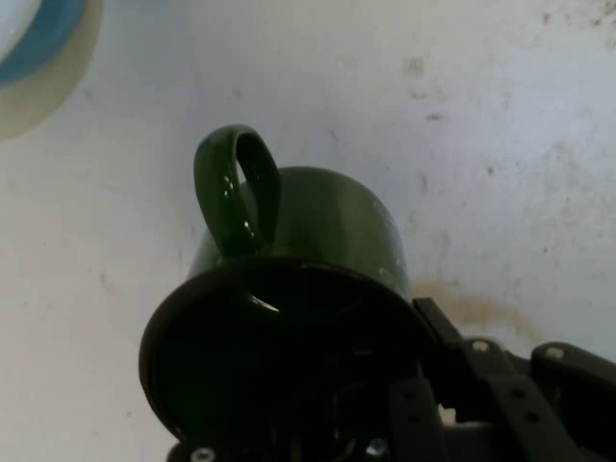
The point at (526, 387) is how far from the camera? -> The depth is 11.1 cm.
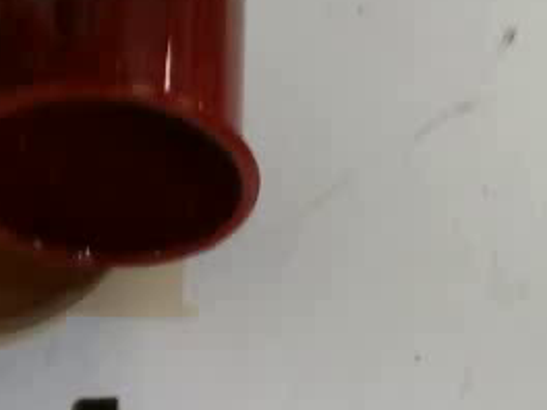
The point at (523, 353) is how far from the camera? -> The depth is 47.2 cm.
